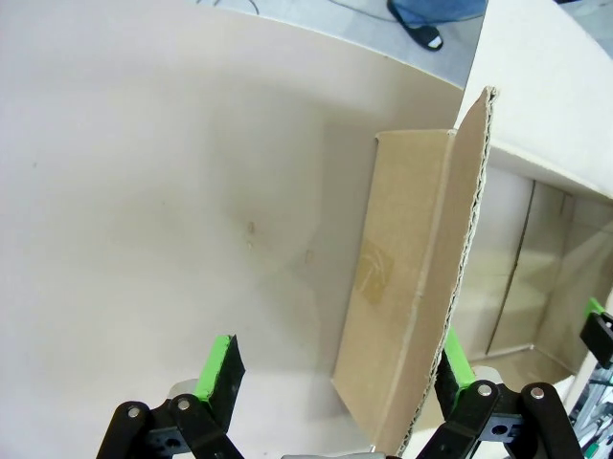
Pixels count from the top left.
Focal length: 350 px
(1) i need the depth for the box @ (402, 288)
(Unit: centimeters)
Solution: 24.0 centimetres.
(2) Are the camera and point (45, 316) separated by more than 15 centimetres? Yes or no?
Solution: Yes.
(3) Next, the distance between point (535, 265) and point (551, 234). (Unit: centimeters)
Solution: 5.0 centimetres.
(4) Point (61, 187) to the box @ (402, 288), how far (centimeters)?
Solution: 27.5 centimetres.
